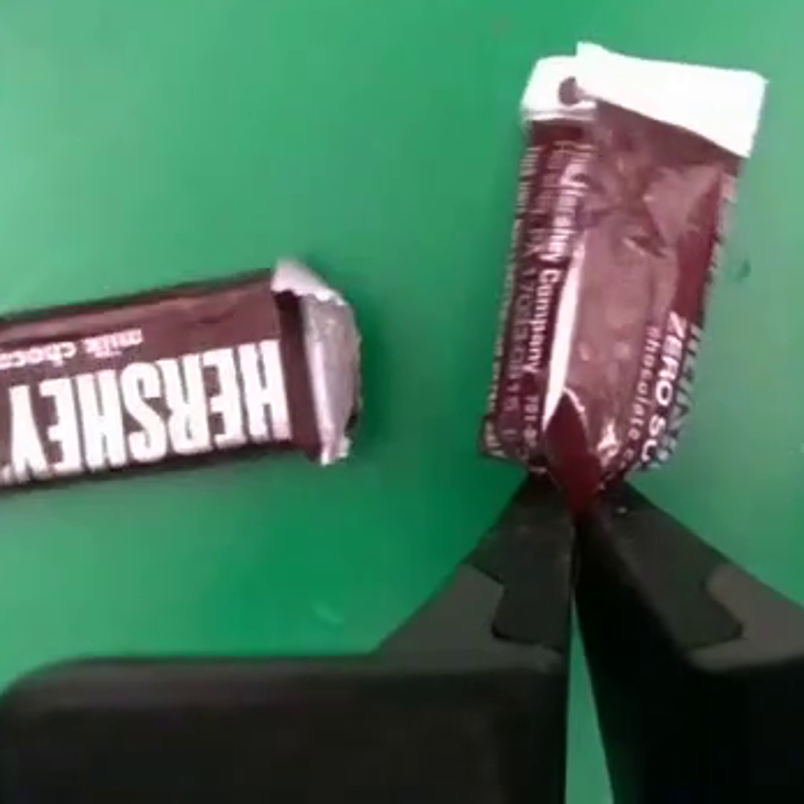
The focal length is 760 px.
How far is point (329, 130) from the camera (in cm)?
11.6
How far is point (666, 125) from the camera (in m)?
0.095
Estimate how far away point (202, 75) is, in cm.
11.7
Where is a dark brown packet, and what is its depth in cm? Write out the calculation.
Pixel: (634, 158)
Edges: (574, 499), (649, 62)
Size in the image = sqrt((649 - 574)^2 + (499 - 62)^2) = 443 px
Actual size: about 5.6 cm
Depth = focal length * actual size / size in the image = 760 * 5.6 / 443 = 9.6 cm
